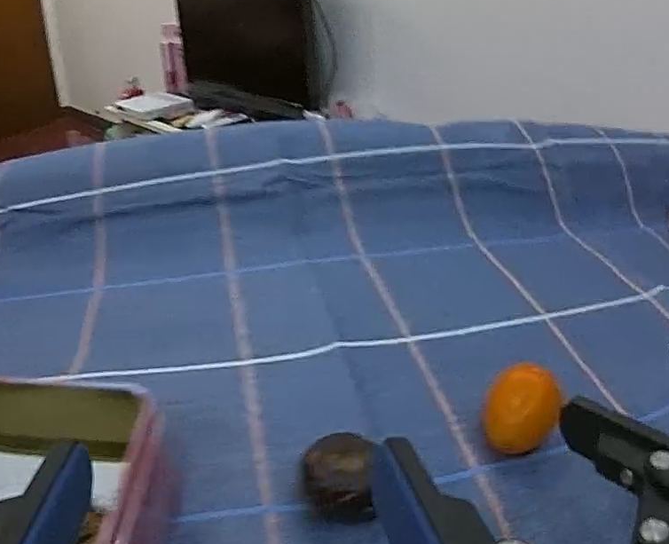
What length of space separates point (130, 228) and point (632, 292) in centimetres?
35.3

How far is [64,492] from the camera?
0.284ft

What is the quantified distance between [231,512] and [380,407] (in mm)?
85

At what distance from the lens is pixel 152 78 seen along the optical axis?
2.639m

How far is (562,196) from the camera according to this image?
42.3 cm

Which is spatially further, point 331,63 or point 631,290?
point 331,63

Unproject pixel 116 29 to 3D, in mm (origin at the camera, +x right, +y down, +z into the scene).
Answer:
(-1196, -1436, 2742)

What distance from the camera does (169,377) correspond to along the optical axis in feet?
0.845

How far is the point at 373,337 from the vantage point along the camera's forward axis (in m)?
0.290

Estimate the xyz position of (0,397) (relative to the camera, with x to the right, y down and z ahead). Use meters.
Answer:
(-0.137, 0.051, 0.189)

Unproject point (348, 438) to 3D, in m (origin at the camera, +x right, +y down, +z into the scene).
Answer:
(0.006, 0.063, 0.200)

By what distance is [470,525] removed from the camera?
84mm

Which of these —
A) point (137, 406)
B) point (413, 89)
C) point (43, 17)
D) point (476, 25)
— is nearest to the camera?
point (137, 406)

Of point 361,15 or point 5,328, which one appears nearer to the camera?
point 5,328

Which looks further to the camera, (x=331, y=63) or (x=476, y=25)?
(x=331, y=63)

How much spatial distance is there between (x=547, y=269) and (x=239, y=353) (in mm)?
218

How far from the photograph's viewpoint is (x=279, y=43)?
1593mm

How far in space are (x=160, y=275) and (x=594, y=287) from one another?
0.289m

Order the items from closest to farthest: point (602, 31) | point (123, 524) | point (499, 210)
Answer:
1. point (123, 524)
2. point (499, 210)
3. point (602, 31)

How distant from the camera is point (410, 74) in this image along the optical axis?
1455 millimetres

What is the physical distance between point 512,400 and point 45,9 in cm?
446.0

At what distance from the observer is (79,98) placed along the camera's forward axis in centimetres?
361.5

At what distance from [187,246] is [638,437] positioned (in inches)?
11.99
